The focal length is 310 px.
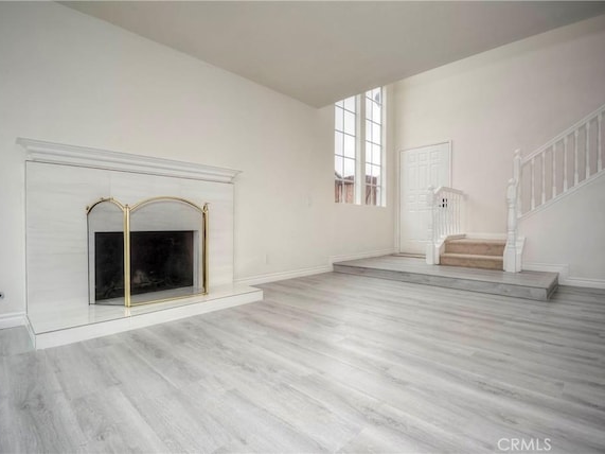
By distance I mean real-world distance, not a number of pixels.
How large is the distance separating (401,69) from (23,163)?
397 cm

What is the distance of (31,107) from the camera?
2527 mm

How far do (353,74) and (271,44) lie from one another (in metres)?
1.14

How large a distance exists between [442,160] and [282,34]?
4501 millimetres

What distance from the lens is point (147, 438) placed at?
1204mm

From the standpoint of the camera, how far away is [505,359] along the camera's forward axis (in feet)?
6.41

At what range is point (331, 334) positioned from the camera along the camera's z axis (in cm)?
237

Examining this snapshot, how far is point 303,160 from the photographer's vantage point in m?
4.95

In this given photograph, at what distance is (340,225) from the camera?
567cm

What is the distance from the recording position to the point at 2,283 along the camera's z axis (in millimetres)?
2417

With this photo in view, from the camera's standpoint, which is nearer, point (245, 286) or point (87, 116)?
point (87, 116)

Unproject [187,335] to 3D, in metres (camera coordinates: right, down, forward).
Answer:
(-0.88, 0.83, 2.34)

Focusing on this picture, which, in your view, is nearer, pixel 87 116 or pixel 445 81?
pixel 87 116

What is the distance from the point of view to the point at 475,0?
2661mm

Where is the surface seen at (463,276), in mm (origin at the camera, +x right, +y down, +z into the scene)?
(2077, 638, 4115)

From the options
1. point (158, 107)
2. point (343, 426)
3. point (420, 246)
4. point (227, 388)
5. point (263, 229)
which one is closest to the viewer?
point (343, 426)

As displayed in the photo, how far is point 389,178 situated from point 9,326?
6.41m

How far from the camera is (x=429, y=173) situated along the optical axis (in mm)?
6551

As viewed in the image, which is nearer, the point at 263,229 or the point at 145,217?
the point at 145,217

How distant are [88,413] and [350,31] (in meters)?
3.51

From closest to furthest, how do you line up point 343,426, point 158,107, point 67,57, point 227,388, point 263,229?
point 343,426 → point 227,388 → point 67,57 → point 158,107 → point 263,229

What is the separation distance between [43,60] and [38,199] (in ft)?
3.93

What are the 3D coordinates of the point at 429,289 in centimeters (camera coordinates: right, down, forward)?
(162, 79, 406)
